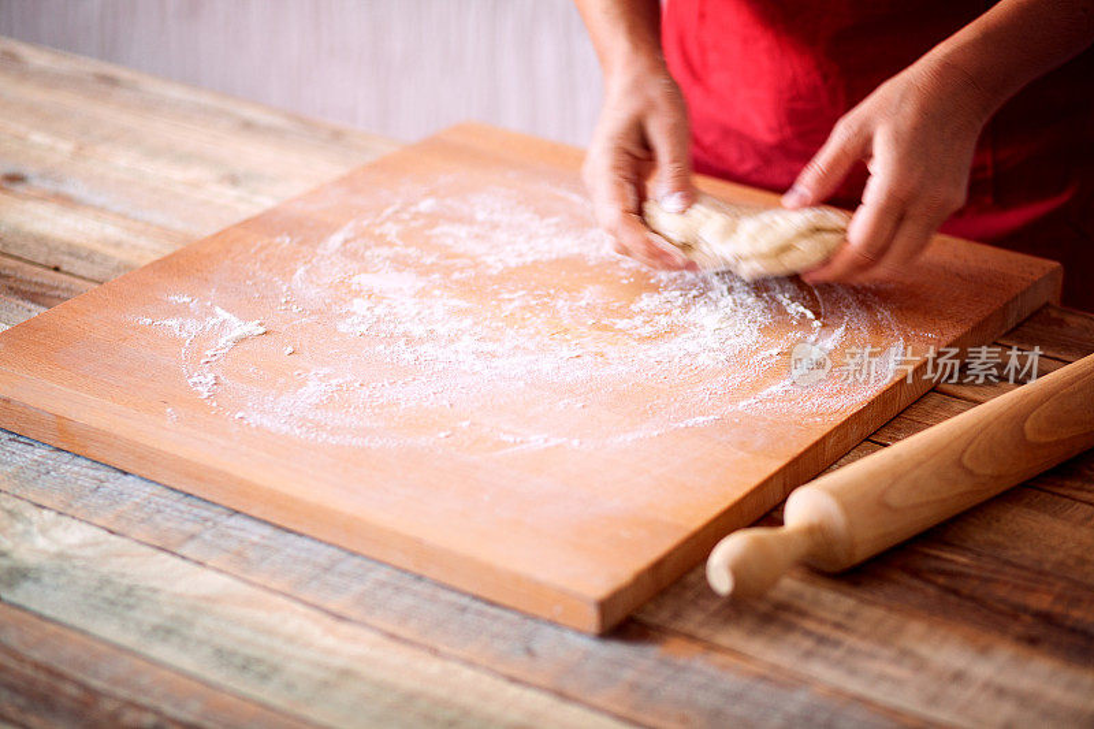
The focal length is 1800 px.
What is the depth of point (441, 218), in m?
1.450
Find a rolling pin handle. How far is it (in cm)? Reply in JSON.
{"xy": [758, 558], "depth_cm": 100.5}
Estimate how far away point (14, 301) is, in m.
1.362
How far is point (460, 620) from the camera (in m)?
1.030
